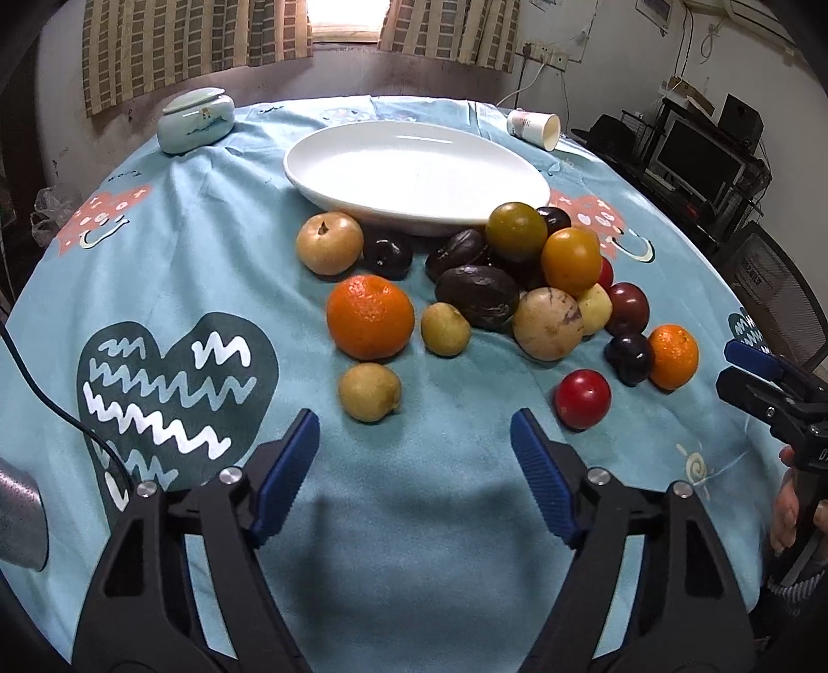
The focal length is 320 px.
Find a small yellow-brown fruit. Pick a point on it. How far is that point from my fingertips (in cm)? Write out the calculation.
Where the fingertips would meet: at (412, 410), depth ≈ 13.1 cm
Small yellow-brown fruit: at (369, 392), depth ≈ 13.1 cm
Forward = object depth − fingertip depth = 13.1 − 13.1 = 0.0 cm
Right of the fingertips ≈ -1.8 cm
Down from the fingertips ≈ -0.8 cm
Distance = √(forward² + right² + down²) = √(0.0² + (-1.8)² + (-0.8)²) = 2.0 cm
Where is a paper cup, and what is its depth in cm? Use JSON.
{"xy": [536, 127], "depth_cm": 42.9}
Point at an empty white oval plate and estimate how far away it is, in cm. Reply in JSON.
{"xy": [414, 171], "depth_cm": 30.2}
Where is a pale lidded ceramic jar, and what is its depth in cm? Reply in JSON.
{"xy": [195, 120], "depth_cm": 30.3}
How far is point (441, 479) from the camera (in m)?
0.128
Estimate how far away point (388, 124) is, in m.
0.340
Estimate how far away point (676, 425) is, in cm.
15.4
